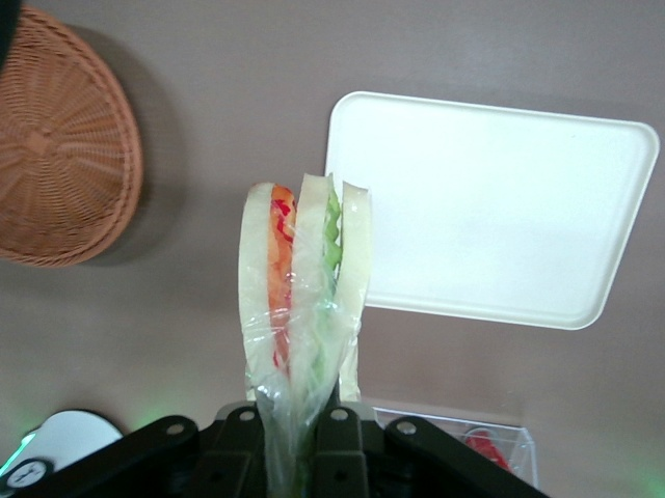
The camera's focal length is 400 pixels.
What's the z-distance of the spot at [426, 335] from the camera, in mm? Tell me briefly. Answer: 560 mm, roughly.
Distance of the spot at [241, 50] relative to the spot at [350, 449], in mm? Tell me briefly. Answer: About 474 mm apart.
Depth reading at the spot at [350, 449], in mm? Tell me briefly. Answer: Around 96 mm.
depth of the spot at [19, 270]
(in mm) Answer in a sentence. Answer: That's 567 mm.
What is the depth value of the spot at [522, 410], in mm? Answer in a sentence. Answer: Its depth is about 590 mm.
